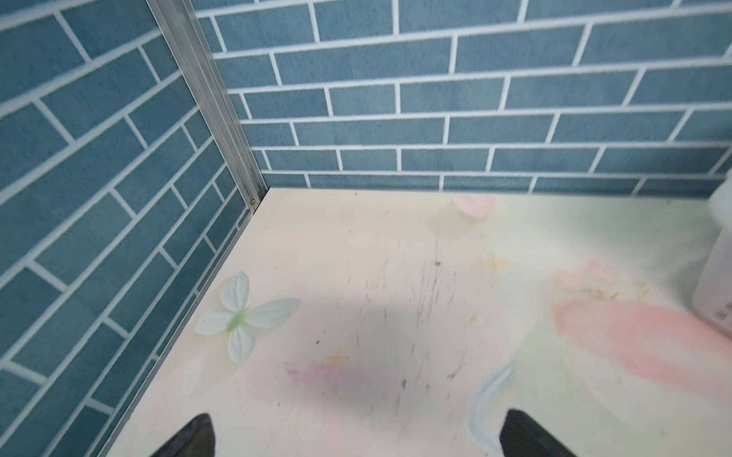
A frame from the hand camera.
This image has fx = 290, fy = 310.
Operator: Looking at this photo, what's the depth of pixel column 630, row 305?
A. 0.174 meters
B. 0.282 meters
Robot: B.
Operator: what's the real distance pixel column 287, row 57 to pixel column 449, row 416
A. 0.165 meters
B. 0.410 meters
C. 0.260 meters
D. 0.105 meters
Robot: B.
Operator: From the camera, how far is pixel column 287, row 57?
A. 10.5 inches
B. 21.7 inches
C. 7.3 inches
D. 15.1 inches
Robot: D.
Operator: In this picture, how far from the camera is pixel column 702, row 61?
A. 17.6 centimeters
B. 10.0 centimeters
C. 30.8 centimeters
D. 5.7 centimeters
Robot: C.
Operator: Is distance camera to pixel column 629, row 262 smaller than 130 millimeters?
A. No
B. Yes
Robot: A.
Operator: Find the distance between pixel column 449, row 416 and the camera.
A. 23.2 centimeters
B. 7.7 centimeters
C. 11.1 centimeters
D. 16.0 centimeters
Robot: A.
